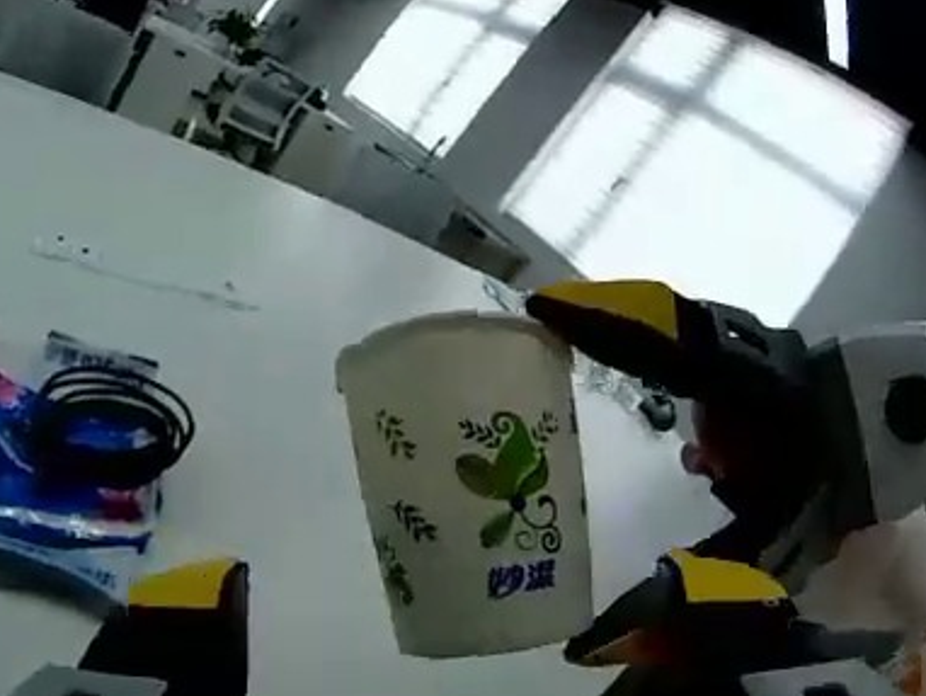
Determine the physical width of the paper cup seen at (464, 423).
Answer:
around 55 mm
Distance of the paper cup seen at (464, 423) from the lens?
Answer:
around 114 mm
